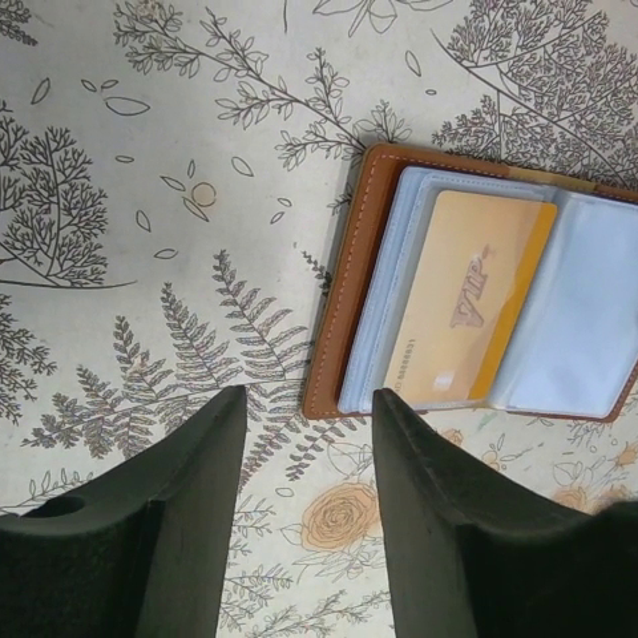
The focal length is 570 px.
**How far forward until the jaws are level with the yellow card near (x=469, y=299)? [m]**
Approx. 0.062 metres.

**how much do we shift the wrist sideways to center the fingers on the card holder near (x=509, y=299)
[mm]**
76 millimetres to the right, more or less.

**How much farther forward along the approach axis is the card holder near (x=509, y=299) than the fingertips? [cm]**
Estimated 6.7 centimetres.

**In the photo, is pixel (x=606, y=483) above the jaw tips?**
No.

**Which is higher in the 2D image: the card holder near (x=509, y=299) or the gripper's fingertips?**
The card holder near (x=509, y=299) is higher in the 2D image.

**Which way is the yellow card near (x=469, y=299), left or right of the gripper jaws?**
Looks like right.

